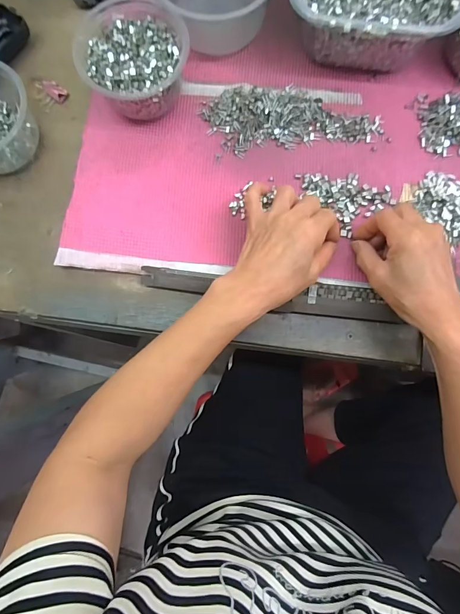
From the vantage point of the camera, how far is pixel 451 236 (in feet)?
1.23

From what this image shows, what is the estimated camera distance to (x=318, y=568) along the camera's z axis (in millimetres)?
290

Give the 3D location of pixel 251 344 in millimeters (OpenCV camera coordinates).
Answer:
(23, 41, 375)

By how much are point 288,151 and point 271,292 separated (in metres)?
0.19

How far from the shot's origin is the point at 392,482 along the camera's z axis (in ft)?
1.68

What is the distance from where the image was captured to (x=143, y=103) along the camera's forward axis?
37.5 centimetres

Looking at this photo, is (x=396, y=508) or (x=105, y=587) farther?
(x=396, y=508)

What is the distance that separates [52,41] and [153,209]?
0.879 ft

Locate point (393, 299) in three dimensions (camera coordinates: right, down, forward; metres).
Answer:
(0.148, -0.006, 0.316)

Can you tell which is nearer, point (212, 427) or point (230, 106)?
point (230, 106)

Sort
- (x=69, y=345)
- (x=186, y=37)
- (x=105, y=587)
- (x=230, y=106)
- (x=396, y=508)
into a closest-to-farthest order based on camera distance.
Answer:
(x=105, y=587) < (x=186, y=37) < (x=230, y=106) < (x=396, y=508) < (x=69, y=345)

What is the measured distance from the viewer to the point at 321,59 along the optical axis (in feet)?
1.34

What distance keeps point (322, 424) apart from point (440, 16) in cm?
67.6

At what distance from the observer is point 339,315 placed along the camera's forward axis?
36.7cm

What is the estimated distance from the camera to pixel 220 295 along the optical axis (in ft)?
1.01

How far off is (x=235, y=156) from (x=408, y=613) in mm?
439

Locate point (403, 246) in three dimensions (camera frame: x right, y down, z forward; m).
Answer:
(0.151, -0.052, 0.304)

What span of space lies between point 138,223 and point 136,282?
2.57 inches

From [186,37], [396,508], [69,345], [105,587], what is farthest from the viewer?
[69,345]

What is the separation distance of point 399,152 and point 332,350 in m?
0.24

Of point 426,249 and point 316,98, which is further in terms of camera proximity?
point 316,98

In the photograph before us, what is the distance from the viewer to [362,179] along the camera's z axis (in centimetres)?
39.7

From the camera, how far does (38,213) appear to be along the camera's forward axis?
411 mm
